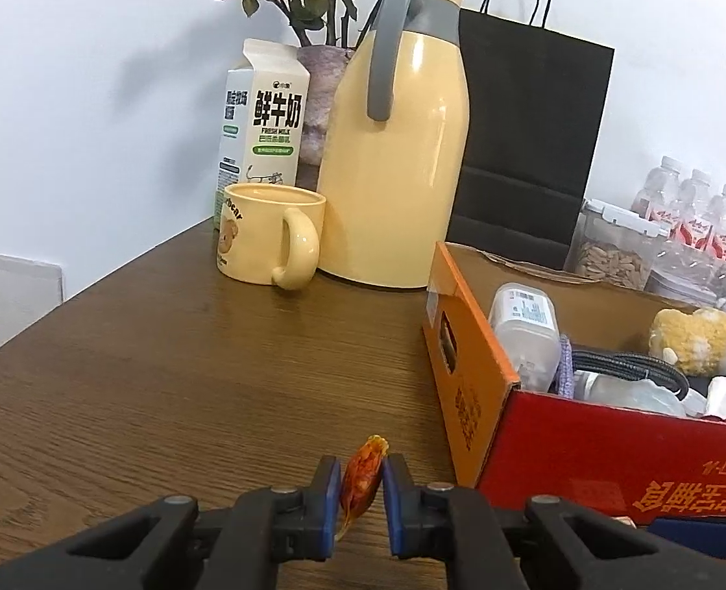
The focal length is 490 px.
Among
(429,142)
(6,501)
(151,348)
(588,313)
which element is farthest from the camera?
(429,142)

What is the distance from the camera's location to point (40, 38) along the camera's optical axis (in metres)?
0.639

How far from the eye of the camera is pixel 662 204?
2.005 feet

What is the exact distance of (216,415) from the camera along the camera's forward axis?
0.241 meters

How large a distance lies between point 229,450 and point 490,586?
18.1cm

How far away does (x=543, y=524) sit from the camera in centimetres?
8.0

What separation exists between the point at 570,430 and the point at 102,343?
10.96 inches

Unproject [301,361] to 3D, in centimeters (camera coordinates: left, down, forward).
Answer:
(4.0, 4.2, 31.0)

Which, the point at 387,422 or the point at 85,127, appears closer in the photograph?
the point at 387,422

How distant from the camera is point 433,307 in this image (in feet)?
1.140

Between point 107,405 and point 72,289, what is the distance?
0.698m

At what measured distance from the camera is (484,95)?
536 millimetres

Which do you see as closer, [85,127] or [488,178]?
[488,178]

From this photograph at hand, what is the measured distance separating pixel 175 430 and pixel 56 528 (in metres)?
0.084

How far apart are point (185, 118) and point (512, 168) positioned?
482 mm

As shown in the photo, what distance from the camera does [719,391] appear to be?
27.4 cm

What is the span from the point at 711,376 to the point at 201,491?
0.391 meters

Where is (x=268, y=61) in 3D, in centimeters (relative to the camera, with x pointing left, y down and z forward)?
(10.3, -26.2, 48.8)

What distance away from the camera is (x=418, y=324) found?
0.399 metres

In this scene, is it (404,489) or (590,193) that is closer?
(404,489)

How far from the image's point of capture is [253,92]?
0.476 meters

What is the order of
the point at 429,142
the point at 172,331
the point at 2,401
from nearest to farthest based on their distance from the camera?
the point at 2,401 → the point at 172,331 → the point at 429,142

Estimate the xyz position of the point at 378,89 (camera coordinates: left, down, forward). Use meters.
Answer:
(-0.013, -0.173, 0.381)
